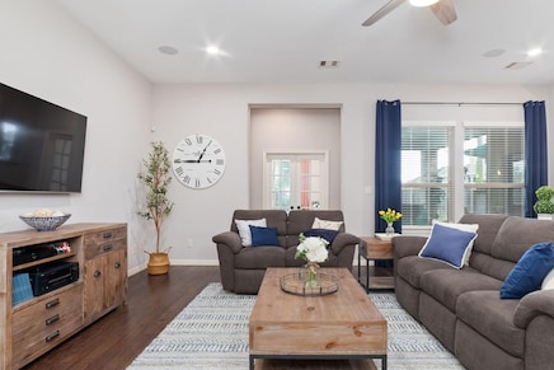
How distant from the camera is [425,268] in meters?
2.84

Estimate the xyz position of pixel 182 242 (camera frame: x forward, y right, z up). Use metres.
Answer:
(5.31, -1.53, -0.95)

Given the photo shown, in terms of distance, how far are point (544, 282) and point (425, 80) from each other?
4.12 m

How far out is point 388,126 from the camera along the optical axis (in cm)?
522

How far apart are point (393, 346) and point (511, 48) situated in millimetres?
3930

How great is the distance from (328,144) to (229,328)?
4.69 m

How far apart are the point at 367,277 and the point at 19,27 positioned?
4063 mm

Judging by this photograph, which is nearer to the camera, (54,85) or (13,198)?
(13,198)

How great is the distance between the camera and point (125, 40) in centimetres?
397

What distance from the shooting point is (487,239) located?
2.97 meters

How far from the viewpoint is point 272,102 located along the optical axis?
543 cm

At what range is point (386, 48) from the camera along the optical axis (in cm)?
412

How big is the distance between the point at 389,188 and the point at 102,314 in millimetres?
4182

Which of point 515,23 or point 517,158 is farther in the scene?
point 517,158

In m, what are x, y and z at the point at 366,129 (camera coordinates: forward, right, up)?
(5.37, 1.48, 0.90)

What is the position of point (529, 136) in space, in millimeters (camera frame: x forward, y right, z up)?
(5162, 4051, 757)

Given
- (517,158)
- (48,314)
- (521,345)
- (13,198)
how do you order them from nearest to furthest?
(521,345) < (48,314) < (13,198) < (517,158)

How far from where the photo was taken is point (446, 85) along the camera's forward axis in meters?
5.37

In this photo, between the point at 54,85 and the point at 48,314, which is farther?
the point at 54,85

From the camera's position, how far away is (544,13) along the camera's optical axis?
3.28 meters

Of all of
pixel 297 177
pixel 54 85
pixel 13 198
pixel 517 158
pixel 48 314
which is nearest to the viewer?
pixel 48 314

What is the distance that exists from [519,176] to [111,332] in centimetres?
608

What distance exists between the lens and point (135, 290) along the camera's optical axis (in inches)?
154
